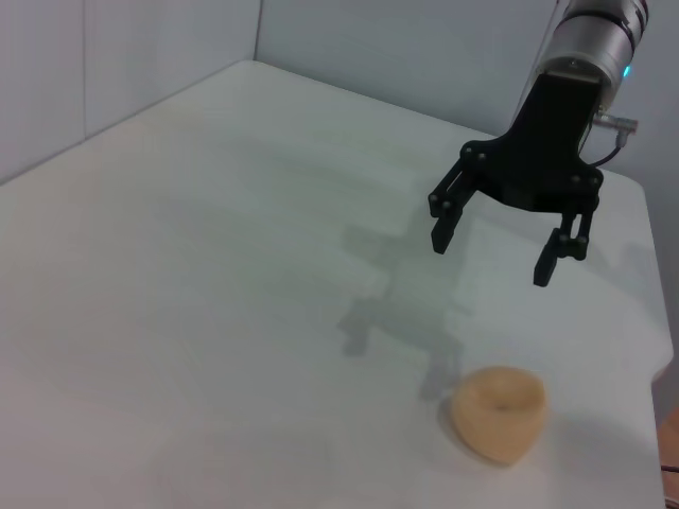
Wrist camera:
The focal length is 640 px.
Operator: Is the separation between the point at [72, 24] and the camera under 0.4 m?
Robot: nope
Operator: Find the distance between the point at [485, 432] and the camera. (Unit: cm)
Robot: Looks like 40.9 cm.
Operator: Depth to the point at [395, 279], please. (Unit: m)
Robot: Approximately 0.547 m.
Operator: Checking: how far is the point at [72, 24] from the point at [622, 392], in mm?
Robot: Roughly 549 mm in a straight line.
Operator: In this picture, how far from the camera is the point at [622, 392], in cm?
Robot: About 49.1 cm from the camera.
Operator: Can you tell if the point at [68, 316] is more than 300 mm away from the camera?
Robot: yep
